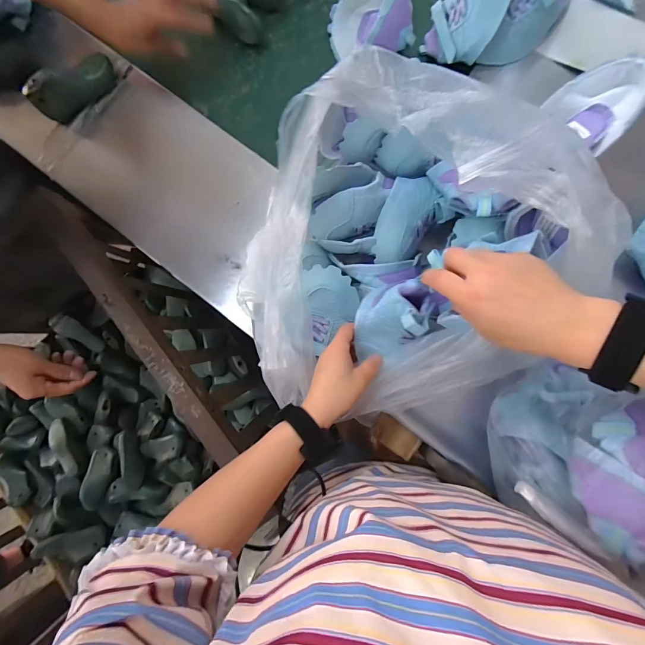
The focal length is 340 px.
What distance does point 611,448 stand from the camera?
0.901 ft

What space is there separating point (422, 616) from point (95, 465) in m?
0.89

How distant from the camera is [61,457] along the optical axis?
2.723 ft

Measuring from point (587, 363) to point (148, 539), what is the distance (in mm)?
358

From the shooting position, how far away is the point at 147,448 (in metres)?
0.85

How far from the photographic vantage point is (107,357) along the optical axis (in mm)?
887

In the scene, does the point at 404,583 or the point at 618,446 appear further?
the point at 618,446

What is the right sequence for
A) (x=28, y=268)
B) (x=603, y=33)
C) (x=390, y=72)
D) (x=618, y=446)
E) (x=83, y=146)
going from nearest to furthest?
1. (x=618, y=446)
2. (x=390, y=72)
3. (x=603, y=33)
4. (x=83, y=146)
5. (x=28, y=268)

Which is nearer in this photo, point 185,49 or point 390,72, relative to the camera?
point 390,72

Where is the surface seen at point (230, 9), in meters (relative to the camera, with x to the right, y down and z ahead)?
(-0.149, -0.507, 0.545)

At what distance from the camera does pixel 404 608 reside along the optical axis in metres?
0.16

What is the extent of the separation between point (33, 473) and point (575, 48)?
4.581ft

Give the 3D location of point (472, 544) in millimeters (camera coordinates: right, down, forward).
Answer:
(90, 134, 202)

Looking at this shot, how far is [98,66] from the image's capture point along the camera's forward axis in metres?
0.54

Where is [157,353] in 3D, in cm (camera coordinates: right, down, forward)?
(-24.1, 4.5, 49.1)

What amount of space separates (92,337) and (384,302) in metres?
0.81

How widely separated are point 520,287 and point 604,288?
8.3cm

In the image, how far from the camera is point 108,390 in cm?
88.7

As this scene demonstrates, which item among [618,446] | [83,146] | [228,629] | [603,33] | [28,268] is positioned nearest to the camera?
[228,629]

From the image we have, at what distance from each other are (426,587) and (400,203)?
37.3 cm

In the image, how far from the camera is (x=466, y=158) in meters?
0.28

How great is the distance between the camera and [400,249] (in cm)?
43.0

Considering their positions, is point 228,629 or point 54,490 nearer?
point 228,629
